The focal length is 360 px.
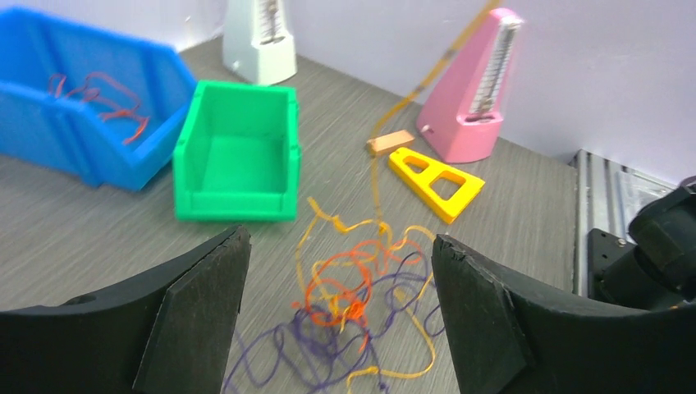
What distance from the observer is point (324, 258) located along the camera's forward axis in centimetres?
38.4

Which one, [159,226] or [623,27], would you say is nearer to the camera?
[159,226]

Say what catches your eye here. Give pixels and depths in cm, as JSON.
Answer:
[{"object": "open green plastic bin", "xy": [238, 156], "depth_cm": 47.1}]

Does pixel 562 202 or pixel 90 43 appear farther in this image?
pixel 562 202

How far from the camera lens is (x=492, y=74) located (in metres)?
0.474

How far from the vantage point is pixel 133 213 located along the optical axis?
382 millimetres

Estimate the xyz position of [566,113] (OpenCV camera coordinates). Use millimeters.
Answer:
(374, -144, 602)

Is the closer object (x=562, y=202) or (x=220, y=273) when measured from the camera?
(x=220, y=273)

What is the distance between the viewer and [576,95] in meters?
0.578

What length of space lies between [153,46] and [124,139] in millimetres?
125

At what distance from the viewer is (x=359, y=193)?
46.1 cm

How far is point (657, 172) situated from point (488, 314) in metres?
0.698

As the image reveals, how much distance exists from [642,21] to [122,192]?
0.712m

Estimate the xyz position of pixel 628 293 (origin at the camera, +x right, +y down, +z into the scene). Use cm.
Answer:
(29.5, 10.1, 36.9)

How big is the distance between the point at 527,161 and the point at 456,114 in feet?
0.548

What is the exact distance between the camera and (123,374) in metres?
0.065

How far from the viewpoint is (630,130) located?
0.572m

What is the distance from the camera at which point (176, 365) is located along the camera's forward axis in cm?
8.5
